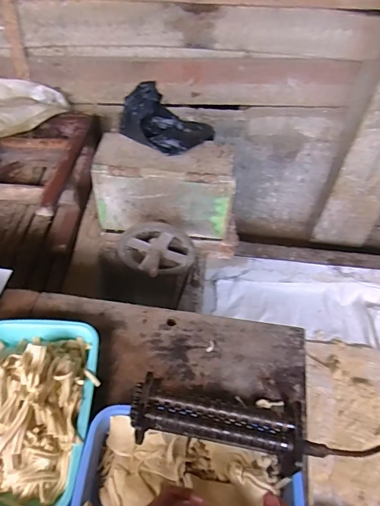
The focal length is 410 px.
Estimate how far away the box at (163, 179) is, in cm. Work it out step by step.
Edges: (91, 183), (235, 183)
Physical size ≈ 38.6 cm
Apparent size = 235 - 91 = 144 px
Depth = focal length * physical size / apparent size = 410 * 38.6 / 144 = 109.9 cm
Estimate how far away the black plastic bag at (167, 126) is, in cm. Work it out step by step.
Edges: (139, 82), (213, 139)
Physical size ≈ 23.8 cm
Apparent size = sqrt((213 - 139)^2 + (139 - 82)^2) = 93 px
Depth = focal length * physical size / apparent size = 410 * 23.8 / 93 = 104.9 cm
